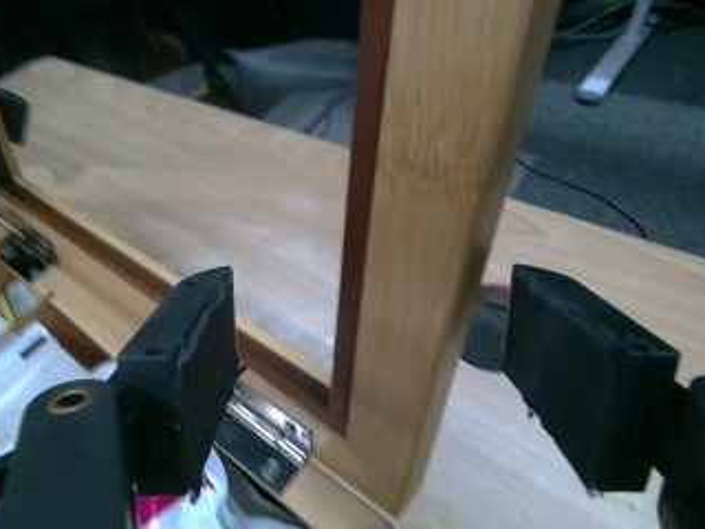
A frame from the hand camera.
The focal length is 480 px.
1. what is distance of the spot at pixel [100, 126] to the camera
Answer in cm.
40 cm
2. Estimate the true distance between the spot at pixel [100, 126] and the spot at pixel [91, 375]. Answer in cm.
29 cm
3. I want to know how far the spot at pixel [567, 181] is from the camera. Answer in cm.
122 cm
